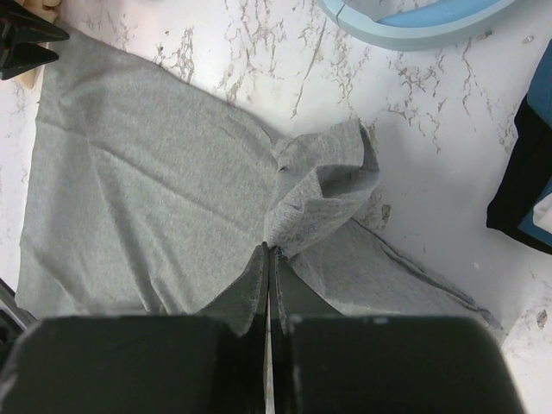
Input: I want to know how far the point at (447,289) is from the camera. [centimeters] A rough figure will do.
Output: 26
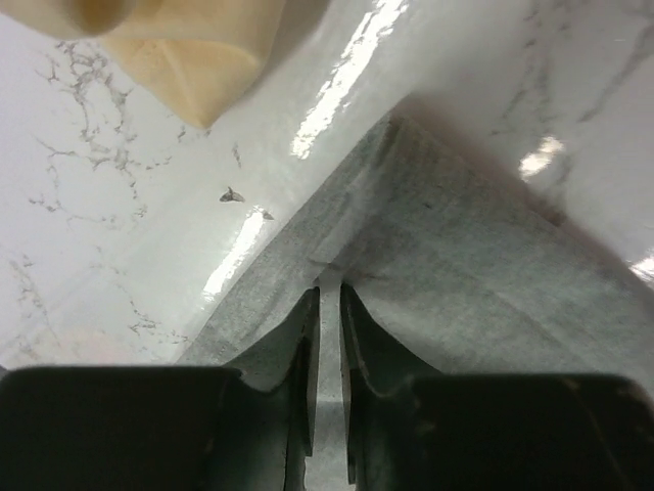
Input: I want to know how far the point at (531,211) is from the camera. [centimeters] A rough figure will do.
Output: 11
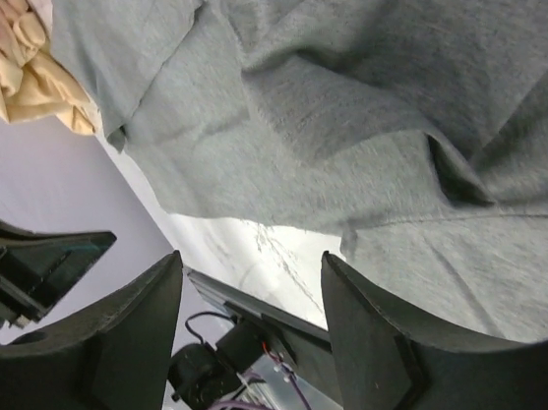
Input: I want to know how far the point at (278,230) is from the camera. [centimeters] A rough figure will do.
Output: 32
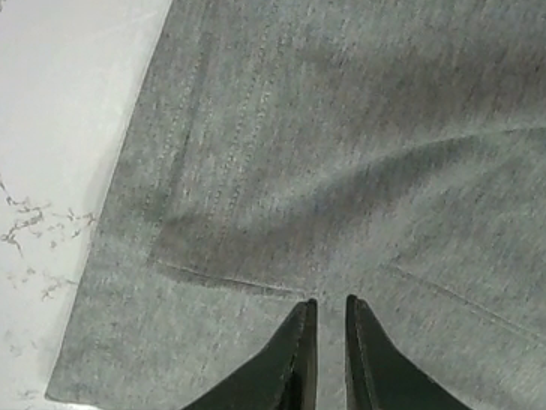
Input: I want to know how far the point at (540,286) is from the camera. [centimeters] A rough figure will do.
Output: 23
